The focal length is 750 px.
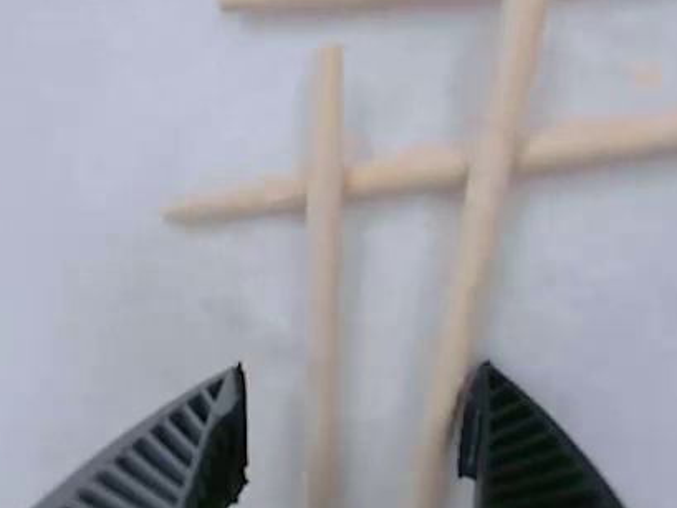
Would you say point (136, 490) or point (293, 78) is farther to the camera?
point (293, 78)

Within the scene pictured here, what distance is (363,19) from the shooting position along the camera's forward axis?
5.12 inches

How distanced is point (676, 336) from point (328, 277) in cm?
5.8

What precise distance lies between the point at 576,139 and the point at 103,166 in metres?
0.088

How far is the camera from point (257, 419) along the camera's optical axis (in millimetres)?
154

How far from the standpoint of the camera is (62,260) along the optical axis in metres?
0.156

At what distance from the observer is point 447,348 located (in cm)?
13.6

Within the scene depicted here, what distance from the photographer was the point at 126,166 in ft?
0.482

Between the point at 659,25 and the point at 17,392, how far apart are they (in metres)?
0.147

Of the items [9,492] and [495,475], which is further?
[9,492]

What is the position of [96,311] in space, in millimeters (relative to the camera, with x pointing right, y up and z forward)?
(-52, -12, 157)

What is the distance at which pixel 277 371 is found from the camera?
15.1cm

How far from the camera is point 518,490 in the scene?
0.100 metres

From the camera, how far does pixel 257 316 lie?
149mm

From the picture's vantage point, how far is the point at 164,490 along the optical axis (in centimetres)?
9.9

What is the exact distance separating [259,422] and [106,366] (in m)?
0.036

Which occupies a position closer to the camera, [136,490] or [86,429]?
[136,490]

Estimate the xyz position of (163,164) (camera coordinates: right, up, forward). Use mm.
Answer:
(-34, 18, 145)

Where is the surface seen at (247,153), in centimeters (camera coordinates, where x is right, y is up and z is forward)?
(-1.7, 1.9, 14.0)

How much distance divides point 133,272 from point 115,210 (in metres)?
0.013

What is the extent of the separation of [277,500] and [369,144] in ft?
0.256
